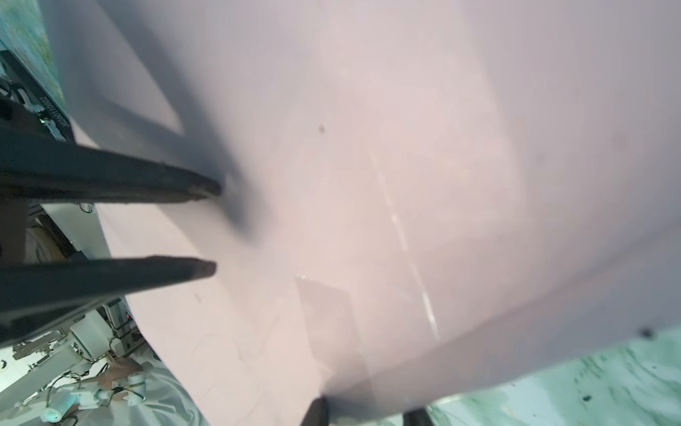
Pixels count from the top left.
Verify: point column 432, row 407 has smaller depth from the camera than point column 83, row 156.
No
Verify: point column 11, row 156 has smaller depth from the camera than point column 193, row 259.
Yes
Verify: point column 21, row 10 has smaller depth from the camera than point column 42, row 80.
Yes
How far does point column 293, row 42 lie from the point of view of this shot, in mm? Just the number.
55
need distance point column 193, row 259 to point column 83, row 156
[mm] Just the number.
30
distance from point column 21, row 10 to point column 42, row 80, in mm? Just the number.
73
